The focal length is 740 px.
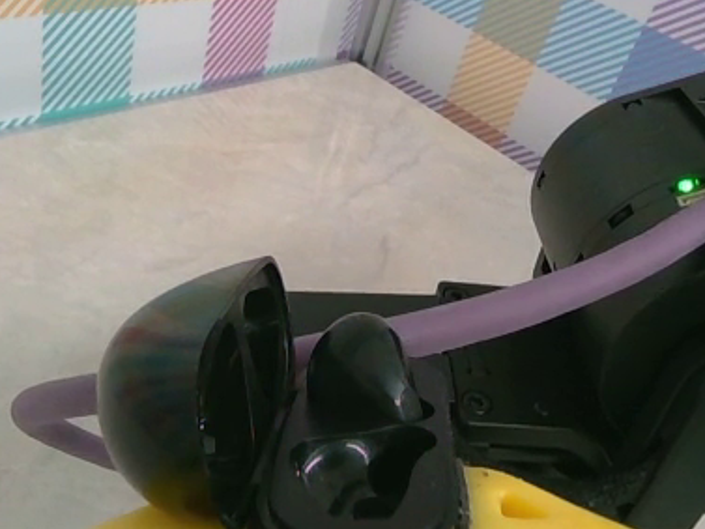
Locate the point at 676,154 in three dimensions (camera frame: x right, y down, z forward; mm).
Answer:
(69, -24, 155)

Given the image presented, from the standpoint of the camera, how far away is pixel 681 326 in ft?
0.446

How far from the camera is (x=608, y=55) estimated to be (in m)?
0.744

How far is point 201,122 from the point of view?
65.8 cm

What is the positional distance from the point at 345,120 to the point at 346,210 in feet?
0.529

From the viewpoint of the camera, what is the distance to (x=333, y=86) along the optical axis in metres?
0.791

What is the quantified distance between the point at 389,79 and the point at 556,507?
888mm

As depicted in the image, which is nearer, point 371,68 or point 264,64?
point 264,64

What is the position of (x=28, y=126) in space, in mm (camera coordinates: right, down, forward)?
(-270, -116, 607)

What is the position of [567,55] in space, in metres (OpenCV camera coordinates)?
(0.229, -0.223, 0.772)

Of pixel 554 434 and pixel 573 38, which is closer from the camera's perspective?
pixel 554 434

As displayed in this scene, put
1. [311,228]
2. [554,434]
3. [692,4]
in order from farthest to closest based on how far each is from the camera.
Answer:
1. [692,4]
2. [311,228]
3. [554,434]

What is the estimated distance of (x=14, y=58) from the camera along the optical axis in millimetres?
571

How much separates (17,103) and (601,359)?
57.5 centimetres

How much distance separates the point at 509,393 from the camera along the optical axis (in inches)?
6.83

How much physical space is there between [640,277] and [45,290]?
401 millimetres

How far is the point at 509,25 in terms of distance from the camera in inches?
31.66

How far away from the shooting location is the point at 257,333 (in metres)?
0.087

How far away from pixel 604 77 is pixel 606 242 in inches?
26.17

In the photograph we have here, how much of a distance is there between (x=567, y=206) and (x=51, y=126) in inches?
20.45

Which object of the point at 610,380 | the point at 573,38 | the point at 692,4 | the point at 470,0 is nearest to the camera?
the point at 610,380

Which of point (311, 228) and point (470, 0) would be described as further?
point (470, 0)

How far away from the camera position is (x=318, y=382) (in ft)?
0.276
